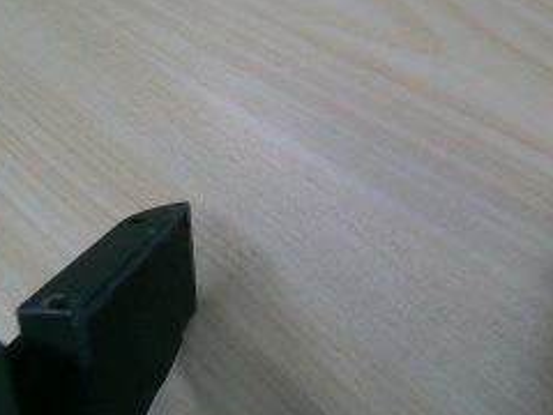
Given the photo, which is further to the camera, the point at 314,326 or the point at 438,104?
the point at 438,104

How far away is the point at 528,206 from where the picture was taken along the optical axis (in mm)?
108

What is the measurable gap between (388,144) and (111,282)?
0.075 meters

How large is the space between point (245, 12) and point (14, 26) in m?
0.066

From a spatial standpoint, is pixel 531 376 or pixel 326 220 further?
pixel 326 220

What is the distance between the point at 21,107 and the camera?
0.453 feet

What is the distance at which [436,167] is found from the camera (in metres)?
0.115

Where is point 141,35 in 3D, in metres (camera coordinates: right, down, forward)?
(-0.037, -0.048, 0.146)

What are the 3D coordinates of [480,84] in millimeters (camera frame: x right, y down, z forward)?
(53, -32, 125)

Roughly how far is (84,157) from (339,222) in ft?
0.212

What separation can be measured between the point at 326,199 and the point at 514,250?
0.142 ft

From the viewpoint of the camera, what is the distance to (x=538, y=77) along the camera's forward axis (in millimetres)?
123

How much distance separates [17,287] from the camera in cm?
11.5

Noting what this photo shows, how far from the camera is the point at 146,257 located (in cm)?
7.5

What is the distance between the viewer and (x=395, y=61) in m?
0.131

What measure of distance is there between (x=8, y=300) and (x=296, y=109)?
7.7 cm

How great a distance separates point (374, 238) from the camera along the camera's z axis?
10.9cm

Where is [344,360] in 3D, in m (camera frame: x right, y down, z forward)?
(0.014, 0.030, 0.098)

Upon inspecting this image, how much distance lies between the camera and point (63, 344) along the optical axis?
0.204 feet

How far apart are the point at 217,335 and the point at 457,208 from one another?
0.192ft
